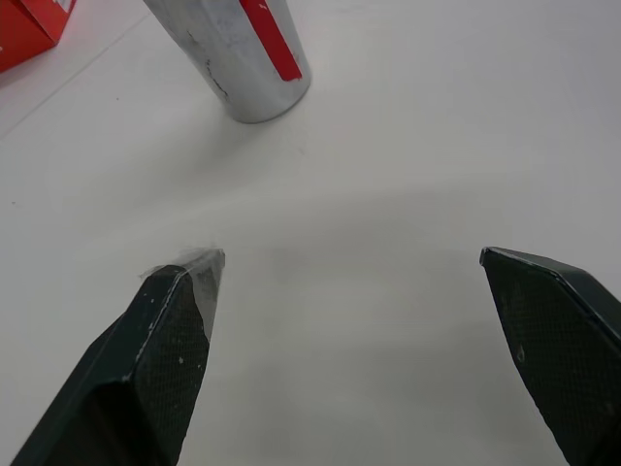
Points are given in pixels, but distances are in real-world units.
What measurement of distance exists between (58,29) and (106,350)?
49.7 cm

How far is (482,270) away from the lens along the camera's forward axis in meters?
0.107

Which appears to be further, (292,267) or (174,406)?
(292,267)

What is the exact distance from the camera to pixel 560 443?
70 millimetres

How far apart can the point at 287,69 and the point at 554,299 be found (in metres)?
0.157

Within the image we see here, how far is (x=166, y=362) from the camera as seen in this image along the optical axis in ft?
0.213

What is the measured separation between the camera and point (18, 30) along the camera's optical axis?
0.390 meters

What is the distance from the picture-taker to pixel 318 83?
204mm

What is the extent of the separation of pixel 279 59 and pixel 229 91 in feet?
0.096

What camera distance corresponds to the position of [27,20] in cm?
38.1

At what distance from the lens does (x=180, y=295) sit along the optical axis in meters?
0.072

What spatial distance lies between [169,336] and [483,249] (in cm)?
7.6

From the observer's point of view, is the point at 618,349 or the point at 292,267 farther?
the point at 292,267

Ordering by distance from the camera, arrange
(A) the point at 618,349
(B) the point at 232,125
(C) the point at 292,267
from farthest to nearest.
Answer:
1. (B) the point at 232,125
2. (C) the point at 292,267
3. (A) the point at 618,349

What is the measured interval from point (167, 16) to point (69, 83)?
0.259 meters

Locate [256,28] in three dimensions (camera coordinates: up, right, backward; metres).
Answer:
(0.089, -0.023, -0.165)

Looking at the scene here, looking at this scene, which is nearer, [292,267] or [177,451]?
[177,451]

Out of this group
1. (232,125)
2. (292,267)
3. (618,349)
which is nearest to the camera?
(618,349)

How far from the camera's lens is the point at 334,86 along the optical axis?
7.80 inches

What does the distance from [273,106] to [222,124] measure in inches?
1.46

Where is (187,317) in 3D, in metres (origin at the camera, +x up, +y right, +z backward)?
(-0.016, -0.024, -0.075)

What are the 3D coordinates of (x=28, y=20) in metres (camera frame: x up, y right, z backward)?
(0.215, -0.284, -0.381)

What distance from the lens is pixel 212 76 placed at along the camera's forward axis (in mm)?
181
